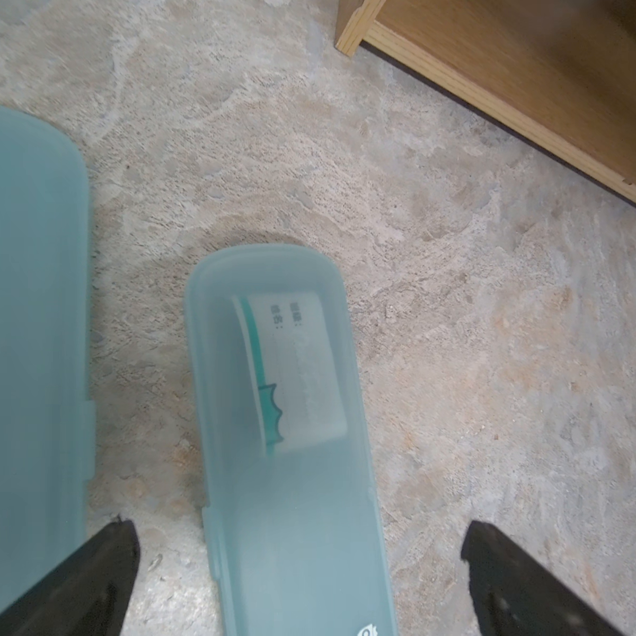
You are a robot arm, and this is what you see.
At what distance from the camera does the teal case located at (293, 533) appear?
Roughly 144 mm
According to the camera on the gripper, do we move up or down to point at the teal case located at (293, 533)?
Down
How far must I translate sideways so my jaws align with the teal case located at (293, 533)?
Left: 4 mm
